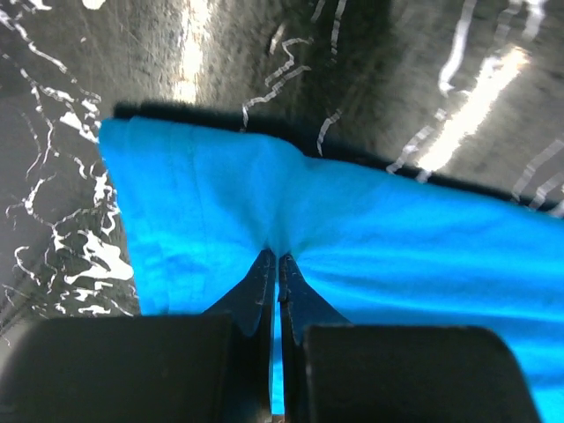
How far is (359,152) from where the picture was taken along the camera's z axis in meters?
0.116

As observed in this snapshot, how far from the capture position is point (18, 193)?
145 millimetres

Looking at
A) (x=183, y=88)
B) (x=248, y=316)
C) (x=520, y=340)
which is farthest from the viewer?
(x=520, y=340)

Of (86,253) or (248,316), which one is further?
(86,253)

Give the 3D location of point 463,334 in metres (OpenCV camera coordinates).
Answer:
(0.017, 0.011, 0.032)

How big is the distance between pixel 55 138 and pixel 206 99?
0.200ft

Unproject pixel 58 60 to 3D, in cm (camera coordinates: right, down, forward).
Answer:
(-6.7, -4.6, 10.1)

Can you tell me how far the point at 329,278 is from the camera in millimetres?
150

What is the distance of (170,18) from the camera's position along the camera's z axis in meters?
0.090

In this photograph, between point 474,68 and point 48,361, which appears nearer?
point 48,361

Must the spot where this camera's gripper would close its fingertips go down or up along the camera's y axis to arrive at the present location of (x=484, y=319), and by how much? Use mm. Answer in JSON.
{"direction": "down", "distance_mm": 31}

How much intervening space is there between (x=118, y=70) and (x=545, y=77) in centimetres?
12.1

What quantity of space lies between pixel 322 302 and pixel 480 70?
0.250 feet

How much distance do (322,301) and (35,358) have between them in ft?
0.224

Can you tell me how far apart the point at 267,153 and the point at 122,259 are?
0.107 meters

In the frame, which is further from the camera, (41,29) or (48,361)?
(41,29)

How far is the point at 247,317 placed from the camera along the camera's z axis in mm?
77

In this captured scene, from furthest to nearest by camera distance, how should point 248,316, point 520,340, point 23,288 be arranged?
1. point 23,288
2. point 520,340
3. point 248,316

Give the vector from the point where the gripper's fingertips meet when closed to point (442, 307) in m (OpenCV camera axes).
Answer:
(0.077, 0.025, 0.011)

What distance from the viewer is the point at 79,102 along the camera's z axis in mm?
111

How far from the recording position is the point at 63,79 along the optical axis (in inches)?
4.15

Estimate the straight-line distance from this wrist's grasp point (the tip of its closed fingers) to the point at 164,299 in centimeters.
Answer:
6.4

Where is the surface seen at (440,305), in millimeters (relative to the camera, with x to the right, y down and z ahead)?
(73, 42, 160)

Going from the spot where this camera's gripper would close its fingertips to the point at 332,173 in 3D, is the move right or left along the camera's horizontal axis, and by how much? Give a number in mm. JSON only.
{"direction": "right", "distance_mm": 19}

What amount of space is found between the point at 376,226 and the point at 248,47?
0.253 ft

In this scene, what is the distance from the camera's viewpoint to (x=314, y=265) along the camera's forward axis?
0.145 meters

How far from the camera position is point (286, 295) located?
0.094 meters
